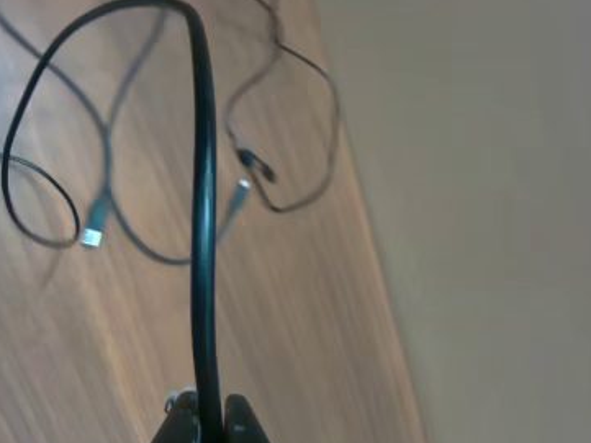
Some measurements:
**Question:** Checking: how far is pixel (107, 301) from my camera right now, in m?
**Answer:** about 0.45 meters

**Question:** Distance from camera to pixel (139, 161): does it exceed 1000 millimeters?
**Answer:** no

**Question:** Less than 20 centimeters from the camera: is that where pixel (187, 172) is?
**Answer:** no

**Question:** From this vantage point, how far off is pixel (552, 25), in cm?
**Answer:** about 49 centimeters

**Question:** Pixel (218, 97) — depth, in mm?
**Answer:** about 544 millimeters

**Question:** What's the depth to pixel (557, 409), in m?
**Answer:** about 0.61 meters

